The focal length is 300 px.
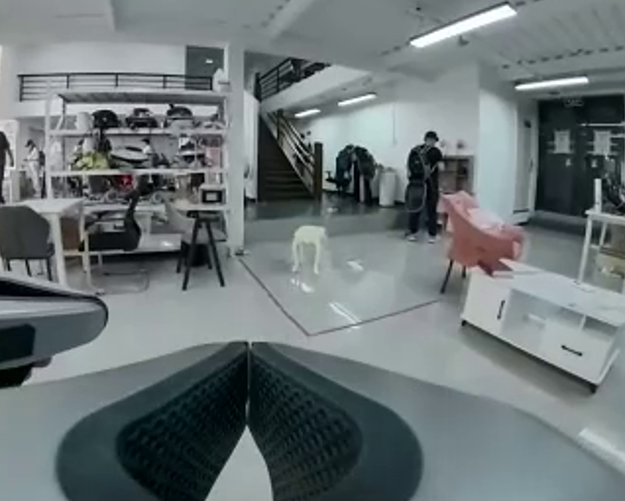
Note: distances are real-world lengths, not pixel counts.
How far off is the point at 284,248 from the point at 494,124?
13.156 ft

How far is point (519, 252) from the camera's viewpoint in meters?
2.418

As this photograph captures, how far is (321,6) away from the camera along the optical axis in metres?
2.685

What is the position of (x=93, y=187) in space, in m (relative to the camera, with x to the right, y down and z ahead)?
(-2.469, -0.656, 2.735)

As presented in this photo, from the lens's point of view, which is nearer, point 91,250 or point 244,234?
point 91,250

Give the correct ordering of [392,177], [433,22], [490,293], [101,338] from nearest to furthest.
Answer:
[101,338]
[490,293]
[433,22]
[392,177]

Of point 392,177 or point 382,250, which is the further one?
point 392,177

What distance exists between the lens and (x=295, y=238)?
293.2cm

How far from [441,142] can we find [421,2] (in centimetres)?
262.3

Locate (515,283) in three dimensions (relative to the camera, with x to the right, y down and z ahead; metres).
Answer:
(1.273, 0.237, 1.760)

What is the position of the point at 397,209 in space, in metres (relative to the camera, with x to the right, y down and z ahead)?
(1.628, -0.751, 5.606)

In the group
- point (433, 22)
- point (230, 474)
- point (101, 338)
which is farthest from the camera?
point (433, 22)

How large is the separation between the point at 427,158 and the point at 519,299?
2.889 meters

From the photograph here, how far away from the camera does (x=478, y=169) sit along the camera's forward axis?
14.683 ft

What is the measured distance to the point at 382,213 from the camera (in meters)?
5.162

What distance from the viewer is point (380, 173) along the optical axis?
5.934 m

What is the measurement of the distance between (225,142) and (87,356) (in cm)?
255.6

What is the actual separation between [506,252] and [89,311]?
2690 mm

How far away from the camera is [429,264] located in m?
3.430

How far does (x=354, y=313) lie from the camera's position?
229.2cm

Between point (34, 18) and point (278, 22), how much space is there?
2.961 meters

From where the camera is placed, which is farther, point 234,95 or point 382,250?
point 382,250

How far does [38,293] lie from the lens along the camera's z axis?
0.480 feet
